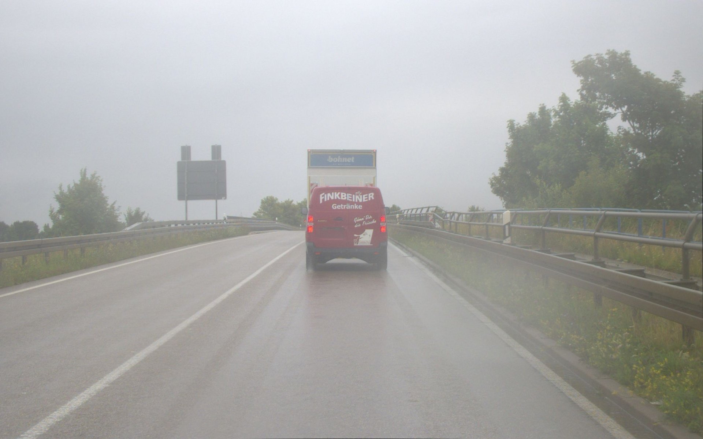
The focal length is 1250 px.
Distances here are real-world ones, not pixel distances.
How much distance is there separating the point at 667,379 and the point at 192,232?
1690 inches

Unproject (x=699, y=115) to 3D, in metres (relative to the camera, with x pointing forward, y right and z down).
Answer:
(36.97, 10.32, -2.91)

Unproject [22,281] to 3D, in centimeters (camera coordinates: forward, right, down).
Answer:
(2259, -588, 119)

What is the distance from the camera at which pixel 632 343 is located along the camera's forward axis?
10.5 metres

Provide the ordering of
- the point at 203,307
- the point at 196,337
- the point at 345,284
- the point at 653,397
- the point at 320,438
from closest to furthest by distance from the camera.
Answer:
the point at 320,438
the point at 653,397
the point at 196,337
the point at 203,307
the point at 345,284

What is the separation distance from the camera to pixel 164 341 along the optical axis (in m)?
13.3

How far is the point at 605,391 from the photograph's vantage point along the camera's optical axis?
9629 millimetres

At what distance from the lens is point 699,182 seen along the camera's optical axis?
122ft

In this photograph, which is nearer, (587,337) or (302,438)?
(302,438)

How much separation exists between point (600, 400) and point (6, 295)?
40.7 ft

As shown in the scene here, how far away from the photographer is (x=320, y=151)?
149 ft

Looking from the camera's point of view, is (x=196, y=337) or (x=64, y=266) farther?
(x=64, y=266)

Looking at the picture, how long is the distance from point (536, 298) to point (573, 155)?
113 ft

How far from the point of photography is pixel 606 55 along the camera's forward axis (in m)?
38.1

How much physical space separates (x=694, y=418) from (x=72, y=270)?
66.9 feet

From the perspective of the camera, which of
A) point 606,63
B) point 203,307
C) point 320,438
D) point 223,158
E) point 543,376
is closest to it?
point 320,438

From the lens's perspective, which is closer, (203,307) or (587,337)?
(587,337)

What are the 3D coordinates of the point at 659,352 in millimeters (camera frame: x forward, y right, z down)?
(11165, 2764, 1215)

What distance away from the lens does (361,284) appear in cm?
2735

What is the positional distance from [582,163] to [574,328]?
37.5m

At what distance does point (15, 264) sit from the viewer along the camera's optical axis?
2496 centimetres

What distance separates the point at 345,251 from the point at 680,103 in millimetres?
14324

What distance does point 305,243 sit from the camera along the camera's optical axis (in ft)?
89.8
